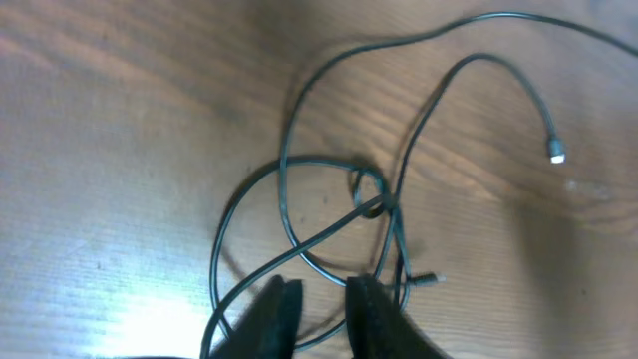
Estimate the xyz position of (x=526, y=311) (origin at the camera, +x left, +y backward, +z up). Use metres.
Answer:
(-0.223, -0.349, -0.143)

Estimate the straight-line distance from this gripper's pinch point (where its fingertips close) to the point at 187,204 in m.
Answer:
0.146

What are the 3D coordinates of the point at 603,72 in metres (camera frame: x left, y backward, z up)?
(-0.343, -0.390, 0.131)

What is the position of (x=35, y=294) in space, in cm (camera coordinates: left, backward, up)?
(16.2, -18.1, -6.5)

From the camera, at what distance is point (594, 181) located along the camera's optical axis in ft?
1.277

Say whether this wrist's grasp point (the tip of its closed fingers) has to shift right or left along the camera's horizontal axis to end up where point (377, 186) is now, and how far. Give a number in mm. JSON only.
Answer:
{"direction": "right", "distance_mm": 47}

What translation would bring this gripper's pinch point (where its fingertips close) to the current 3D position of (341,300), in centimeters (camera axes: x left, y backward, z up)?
(-1.7, -16.3, -6.3)

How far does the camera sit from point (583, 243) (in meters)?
0.385

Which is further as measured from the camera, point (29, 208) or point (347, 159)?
point (347, 159)

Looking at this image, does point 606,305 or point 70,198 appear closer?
point 70,198

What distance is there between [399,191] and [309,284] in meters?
0.107

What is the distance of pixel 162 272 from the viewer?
0.677 feet

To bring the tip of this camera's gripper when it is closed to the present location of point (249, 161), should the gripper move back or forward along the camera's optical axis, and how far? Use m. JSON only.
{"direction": "forward", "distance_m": 0.131}

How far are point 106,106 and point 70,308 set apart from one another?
0.121 m

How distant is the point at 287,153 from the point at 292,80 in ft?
0.175

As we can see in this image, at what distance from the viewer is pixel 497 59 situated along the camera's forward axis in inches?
12.45

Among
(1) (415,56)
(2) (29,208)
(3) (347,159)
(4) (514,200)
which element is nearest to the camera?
(2) (29,208)

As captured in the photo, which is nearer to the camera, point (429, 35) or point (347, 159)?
point (347, 159)

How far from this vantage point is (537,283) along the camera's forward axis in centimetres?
35.4

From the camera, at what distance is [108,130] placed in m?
0.192

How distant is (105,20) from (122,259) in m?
0.144

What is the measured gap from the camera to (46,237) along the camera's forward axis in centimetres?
18.2

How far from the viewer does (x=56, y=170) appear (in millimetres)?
183

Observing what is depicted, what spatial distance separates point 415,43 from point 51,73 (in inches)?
10.23

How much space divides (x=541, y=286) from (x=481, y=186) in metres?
0.148

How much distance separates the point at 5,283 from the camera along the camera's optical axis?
0.176 m

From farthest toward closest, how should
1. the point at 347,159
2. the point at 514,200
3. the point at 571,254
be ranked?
the point at 571,254 → the point at 514,200 → the point at 347,159
